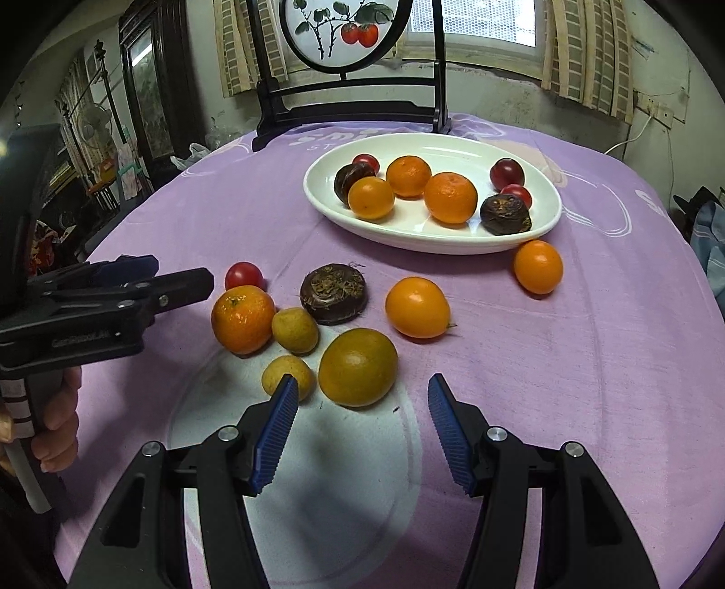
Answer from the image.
Q: Which has the larger depth value, the spot at 214,240 or the spot at 200,371?
A: The spot at 214,240.
Q: The spot at 494,350 nearer to the lens than the spot at 490,113?
A: Yes.
Q: So how far is the spot at 214,240 from the spot at 490,113 in inches?
A: Approx. 40.4in.
Q: Estimate the distance from the camera to the spot at 358,277. Give it in inches.
A: Approx. 6.9in.
Q: Say how far the spot at 358,277 is from the spot at 288,257. Give it in inches.
A: Approx. 3.1in.
Q: For this image, determine the depth of the spot at 284,330. Give it in inches.
A: Approx. 6.1in.
Q: Tell me the distance between the spot at 494,350 and the spot at 284,330. Give it in inches.
A: Approx. 4.9in.
Q: Checking: how far is the spot at 288,257 from my camera right now in inches?
A: Approx. 8.7in.
